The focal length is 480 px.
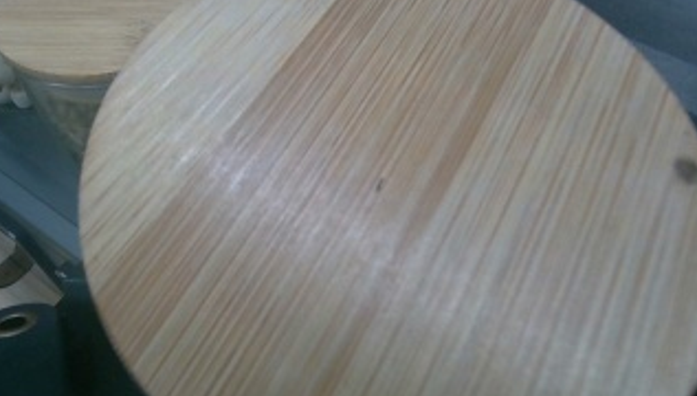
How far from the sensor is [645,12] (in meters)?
1.728

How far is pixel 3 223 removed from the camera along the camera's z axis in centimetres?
18.4

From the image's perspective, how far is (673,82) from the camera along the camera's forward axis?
1533mm

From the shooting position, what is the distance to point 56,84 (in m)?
0.126

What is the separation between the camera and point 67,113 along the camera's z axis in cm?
13.8

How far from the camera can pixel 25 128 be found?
20.5 centimetres

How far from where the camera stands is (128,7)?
5.53 inches
